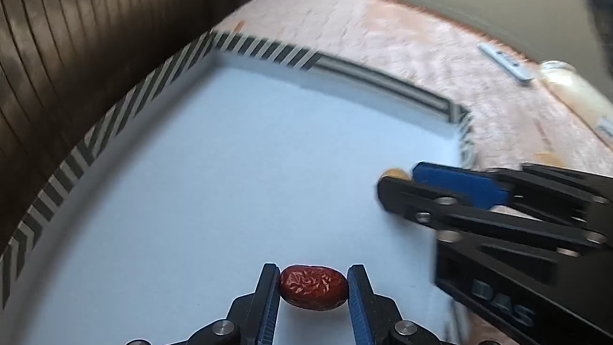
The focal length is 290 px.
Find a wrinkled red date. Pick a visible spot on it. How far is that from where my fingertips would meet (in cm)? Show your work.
Where the fingertips would meet: at (311, 281), depth ≈ 13.1 cm
Wrinkled red date: at (311, 287), depth ≈ 11.2 cm
Ahead = object depth - fingertip depth = 11.2 - 13.1 = -1.9 cm
Right of the fingertips ≈ 0.0 cm
Down from the fingertips ≈ -0.2 cm
Total distance = √(ahead² + right² + down²) = √((-1.9)² + 0.0² + (-0.2)²) = 1.9 cm
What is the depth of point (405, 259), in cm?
15.5
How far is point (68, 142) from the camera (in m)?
0.240
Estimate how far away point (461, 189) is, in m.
0.135
